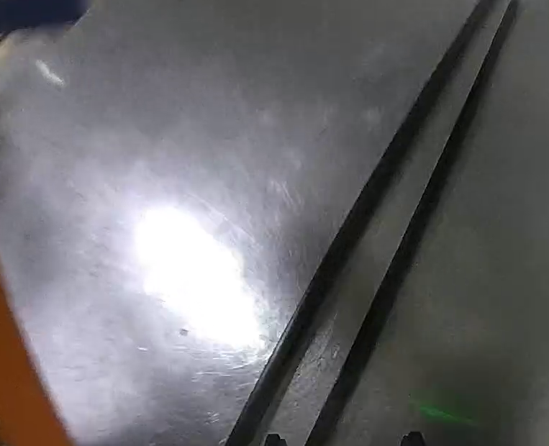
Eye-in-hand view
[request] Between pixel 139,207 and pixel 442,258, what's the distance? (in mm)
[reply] 134 mm.
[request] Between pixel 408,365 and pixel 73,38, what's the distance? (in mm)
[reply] 320 mm.
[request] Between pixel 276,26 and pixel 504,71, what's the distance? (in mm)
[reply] 108 mm.
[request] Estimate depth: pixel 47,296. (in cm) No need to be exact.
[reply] 21 cm.
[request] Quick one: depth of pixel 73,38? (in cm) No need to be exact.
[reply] 29 cm.
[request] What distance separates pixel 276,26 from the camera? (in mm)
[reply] 205 mm.
